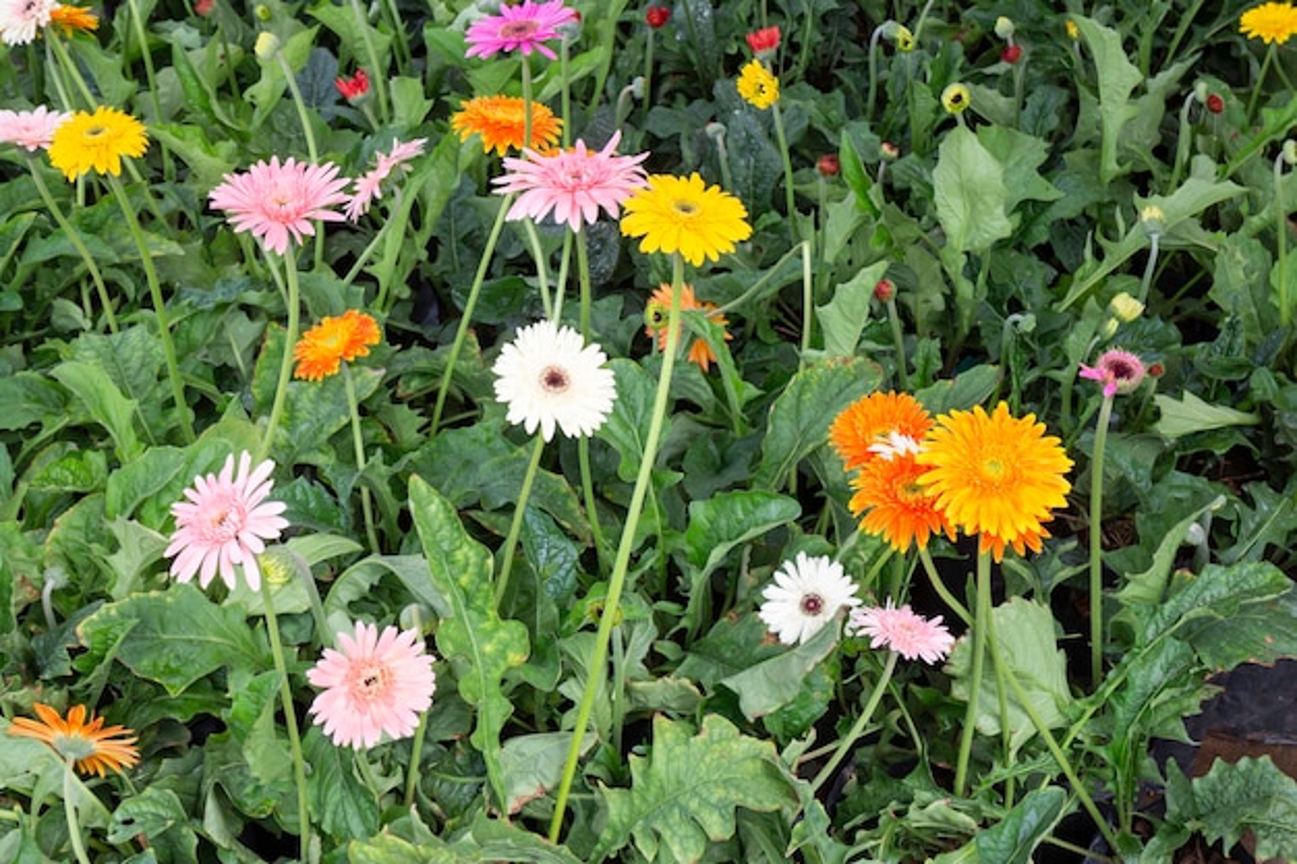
### For real, which is bigger: the tall flower stem at (x=624, y=554) or the small orange flower at (x=506, y=123)?
The tall flower stem.

### Measure how far the small orange flower at (x=506, y=123) and the green leaf at (x=469, y=622) are from each other. Measure in cm.
48 centimeters.

### Straight-line distance, the white gerbera flower at (x=554, y=382) to the tall flower stem at (x=624, y=554)? Measure in cm.
12 centimeters.

### Would the white gerbera flower at (x=554, y=382) make it through a 5 centimeters-wide passage? (yes/no)
No.

